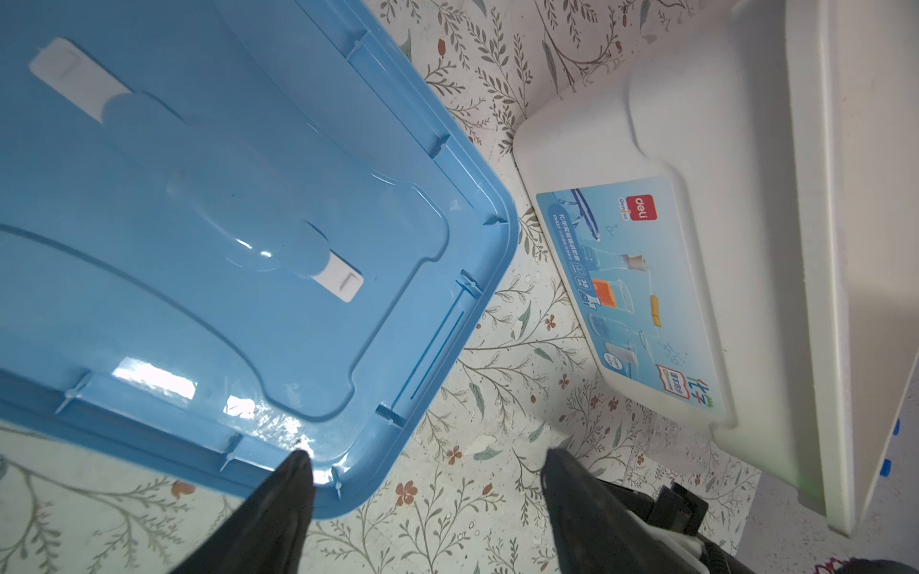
Operator: What's the hand-relative offset to the blue lid at (199, 198)? A rough figure will do. Say it as you would aloud.
Robot: left by twelve centimetres; up by five centimetres; forward by ten centimetres
